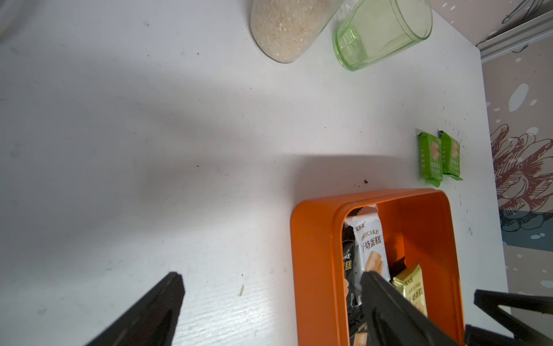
Would it be correct to say the green packet at (450, 144) sits farther from the lens than the translucent green cup?
yes

If you guide a person sharing the camera's view toward the storage box at (413, 210) by clock directions, with 12 straight ahead, is it closer to 3 o'clock or 9 o'clock?
3 o'clock

Which side edge of the image is the storage box at (413, 210) close to, left or right?
right

